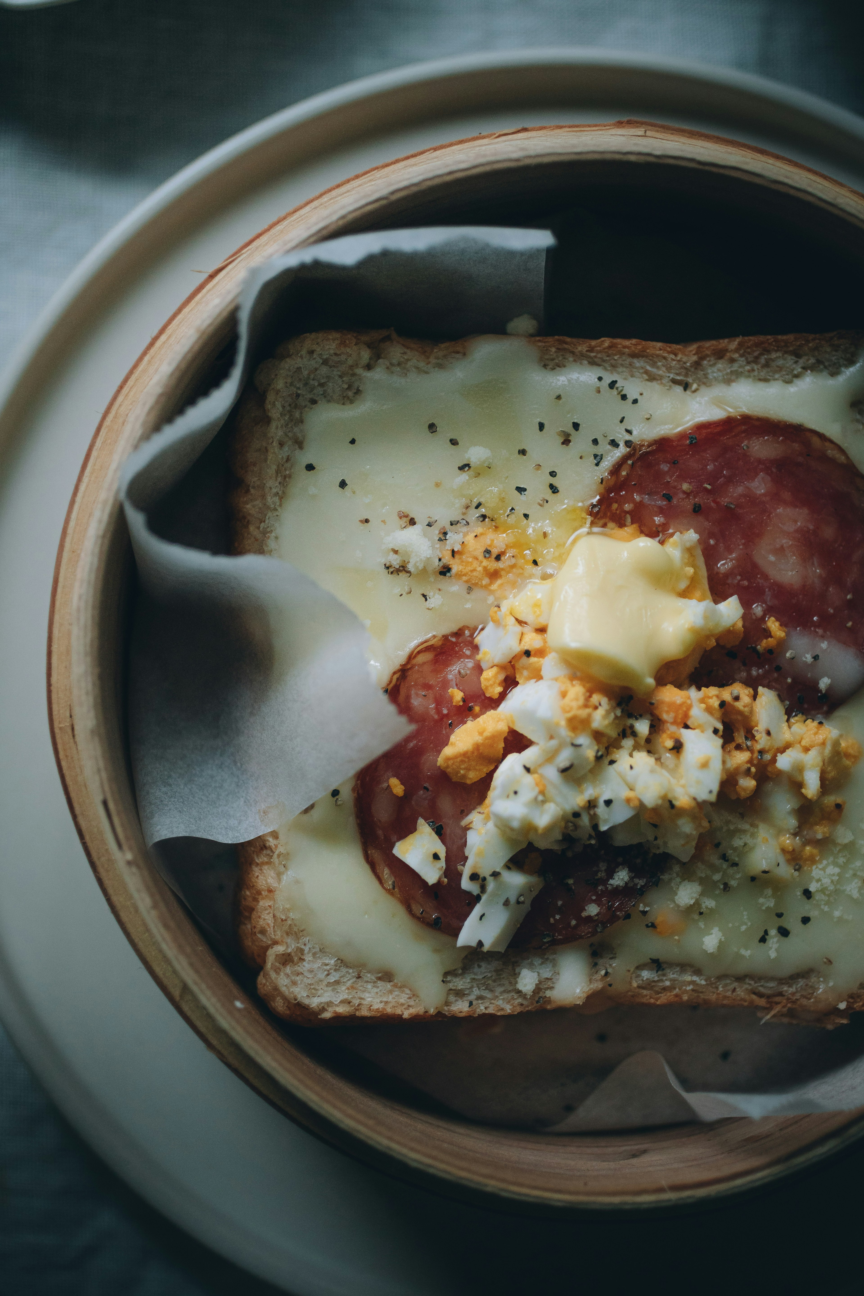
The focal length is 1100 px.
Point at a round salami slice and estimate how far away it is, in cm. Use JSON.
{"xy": [450, 802], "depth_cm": 19.0}
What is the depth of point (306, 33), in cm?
23.9
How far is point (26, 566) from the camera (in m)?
0.20
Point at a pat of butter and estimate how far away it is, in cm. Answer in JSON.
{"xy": [630, 609], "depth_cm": 18.2}
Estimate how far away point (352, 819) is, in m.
0.20
